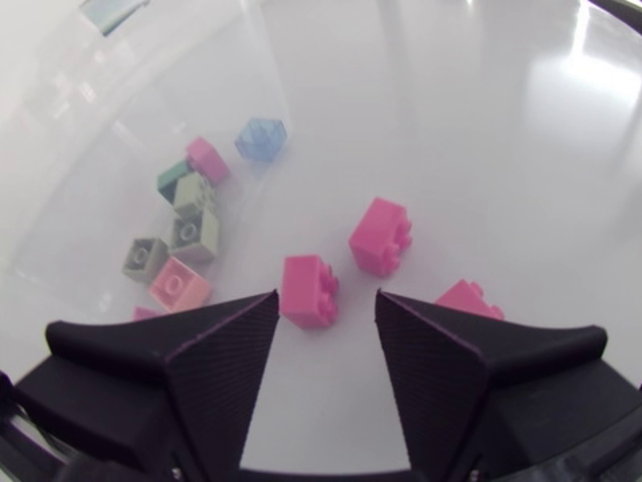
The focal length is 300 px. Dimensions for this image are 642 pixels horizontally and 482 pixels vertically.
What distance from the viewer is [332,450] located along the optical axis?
0.132 metres

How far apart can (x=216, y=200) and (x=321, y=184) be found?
0.297 feet

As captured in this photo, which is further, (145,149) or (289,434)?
(145,149)

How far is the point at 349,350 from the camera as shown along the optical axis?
0.159 meters

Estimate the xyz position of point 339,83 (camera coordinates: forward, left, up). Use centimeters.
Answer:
(28.7, -1.9, 16.4)

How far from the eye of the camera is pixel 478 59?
0.256 metres

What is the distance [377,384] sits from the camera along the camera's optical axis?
145 millimetres

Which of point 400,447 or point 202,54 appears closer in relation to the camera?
point 400,447

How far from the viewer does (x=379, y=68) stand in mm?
284

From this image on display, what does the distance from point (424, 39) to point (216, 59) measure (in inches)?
14.04

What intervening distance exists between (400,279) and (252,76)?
0.333 meters

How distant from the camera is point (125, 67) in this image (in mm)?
439

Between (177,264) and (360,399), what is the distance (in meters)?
0.143

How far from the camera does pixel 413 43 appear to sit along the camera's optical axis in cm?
30.0

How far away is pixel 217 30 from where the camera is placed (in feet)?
1.858

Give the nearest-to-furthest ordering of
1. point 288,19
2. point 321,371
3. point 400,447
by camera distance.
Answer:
point 400,447 < point 321,371 < point 288,19

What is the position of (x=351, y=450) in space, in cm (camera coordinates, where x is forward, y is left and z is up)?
(13.0, -1.5, -10.9)

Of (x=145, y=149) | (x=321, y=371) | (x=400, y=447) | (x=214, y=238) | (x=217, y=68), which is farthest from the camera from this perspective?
(x=217, y=68)

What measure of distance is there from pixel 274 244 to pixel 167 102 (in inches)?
14.44

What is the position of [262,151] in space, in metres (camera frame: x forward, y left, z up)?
(0.238, 0.048, 0.073)

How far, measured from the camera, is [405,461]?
120 millimetres

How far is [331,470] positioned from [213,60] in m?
0.576

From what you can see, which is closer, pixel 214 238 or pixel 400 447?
pixel 400 447
